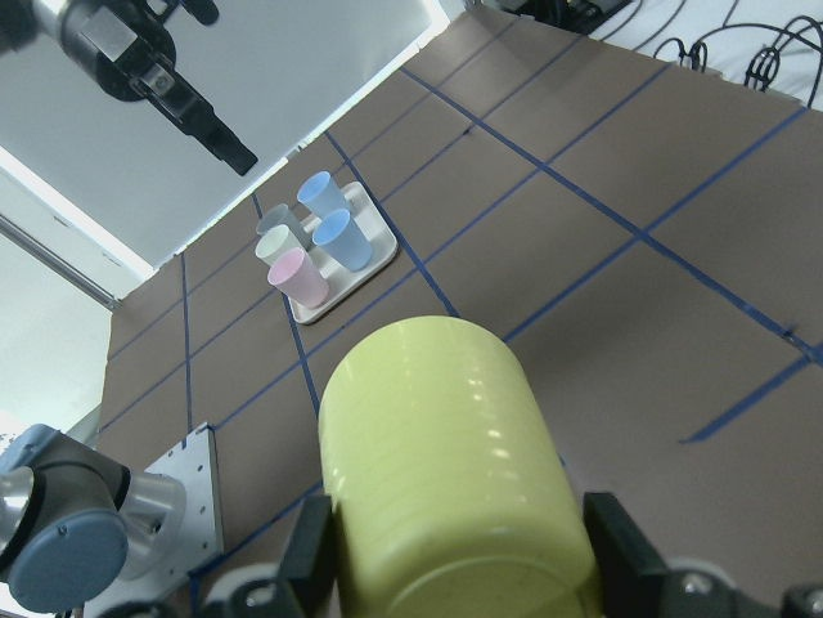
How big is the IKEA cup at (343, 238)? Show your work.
True size: about 10.8 cm
Opposite edges: (323, 219), (368, 263)
Size in the image = sqrt((368 - 323)^2 + (263 - 219)^2) = 63 px
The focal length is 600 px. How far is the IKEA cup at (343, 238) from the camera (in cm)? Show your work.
Distance = focal length * true size / size in the image = 600 * 10.8 / 63 = 102.9 cm
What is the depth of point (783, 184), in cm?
64.9
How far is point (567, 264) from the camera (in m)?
0.756
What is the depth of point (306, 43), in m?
2.330
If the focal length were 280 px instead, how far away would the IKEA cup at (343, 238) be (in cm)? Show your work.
Distance = focal length * true size / size in the image = 280 * 10.8 / 63 = 48.0 cm
